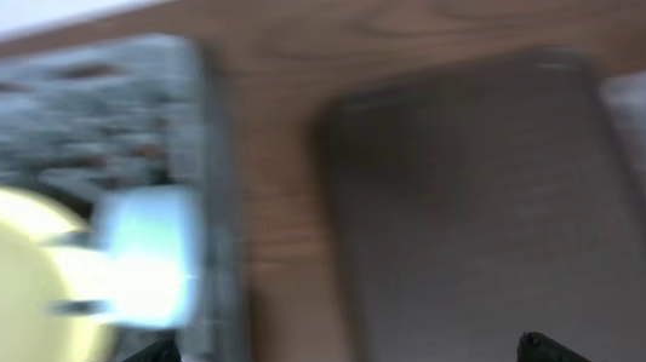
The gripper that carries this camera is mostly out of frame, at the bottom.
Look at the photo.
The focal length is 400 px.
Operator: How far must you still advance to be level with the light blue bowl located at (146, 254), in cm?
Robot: 15.8 cm.
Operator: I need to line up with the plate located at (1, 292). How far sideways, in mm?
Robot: Left: 271 mm.
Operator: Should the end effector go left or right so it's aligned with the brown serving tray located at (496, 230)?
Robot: Right.
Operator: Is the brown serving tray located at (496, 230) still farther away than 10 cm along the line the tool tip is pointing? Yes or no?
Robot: Yes.
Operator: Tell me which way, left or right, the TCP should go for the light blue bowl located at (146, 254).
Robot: Left.
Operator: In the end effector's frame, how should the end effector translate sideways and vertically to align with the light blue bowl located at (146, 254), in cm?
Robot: Left: 13.3 cm and down: 6.8 cm.
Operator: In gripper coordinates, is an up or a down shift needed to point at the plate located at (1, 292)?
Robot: Down.
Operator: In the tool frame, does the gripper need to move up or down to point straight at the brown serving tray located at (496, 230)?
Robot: Down.
